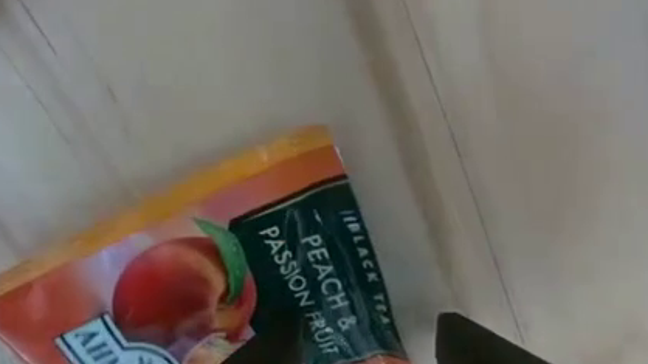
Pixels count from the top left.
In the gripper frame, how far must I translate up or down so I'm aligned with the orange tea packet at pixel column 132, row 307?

Should be 0.7 cm up.

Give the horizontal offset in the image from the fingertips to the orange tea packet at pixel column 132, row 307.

From here, 5.0 cm left.

